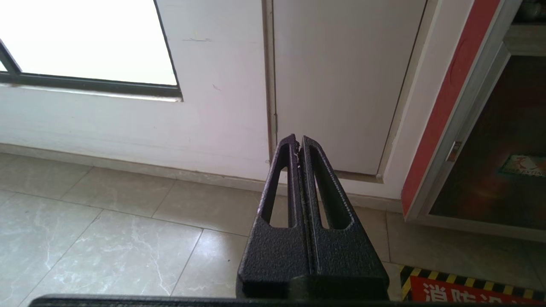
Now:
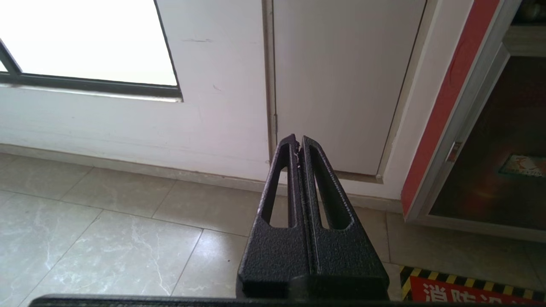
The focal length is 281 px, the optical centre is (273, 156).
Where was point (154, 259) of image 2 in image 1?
[154, 259]
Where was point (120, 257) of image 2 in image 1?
[120, 257]
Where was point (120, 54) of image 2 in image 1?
[119, 53]
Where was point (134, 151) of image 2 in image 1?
[133, 150]
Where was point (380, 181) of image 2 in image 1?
[380, 181]
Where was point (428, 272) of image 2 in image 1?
[428, 271]
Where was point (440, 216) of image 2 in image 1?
[441, 216]
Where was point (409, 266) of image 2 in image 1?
[409, 265]
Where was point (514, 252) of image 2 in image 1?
[514, 251]
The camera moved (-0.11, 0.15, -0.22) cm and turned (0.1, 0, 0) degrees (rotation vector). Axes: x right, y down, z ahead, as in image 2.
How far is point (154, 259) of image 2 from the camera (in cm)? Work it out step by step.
Same point in image 1: (154, 259)
Lens distortion: small
Corrected for the turn = (154, 259) rotated by (-0.1, 0, 0) degrees = (154, 260)
Shift in y = 260 − 259 = 1 px, too small to triangulate
Depth ≈ 127.8 cm
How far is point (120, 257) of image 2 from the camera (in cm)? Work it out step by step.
Same point in image 1: (120, 257)
Lens distortion: small
Corrected for the turn = (120, 257) rotated by (-0.1, 0, 0) degrees = (120, 258)
Shift in y = 258 − 257 = 1 px, too small to triangulate
Depth ≈ 129.2 cm
